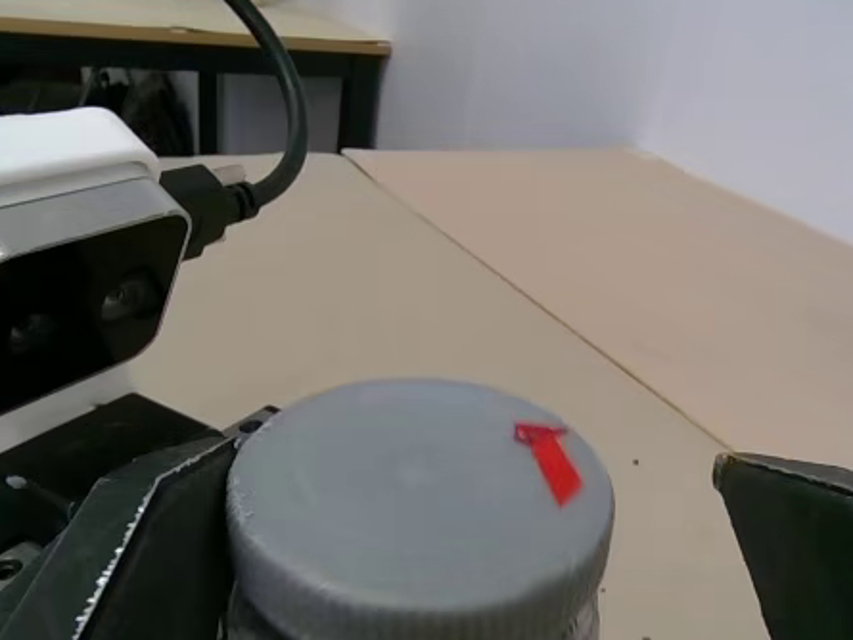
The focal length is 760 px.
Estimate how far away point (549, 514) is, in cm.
9.0
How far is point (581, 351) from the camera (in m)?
0.452
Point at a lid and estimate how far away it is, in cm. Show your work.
Pixel: (420, 495)
Edges: (229, 523), (610, 523)
Size in pixels = 610 − 229 = 381 px
Actual size ≈ 4.4 cm
Distance = focal length × actual size ÷ size in pixels = 760 × 4.4 ÷ 381 = 8.8 cm
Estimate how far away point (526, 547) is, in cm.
8.4
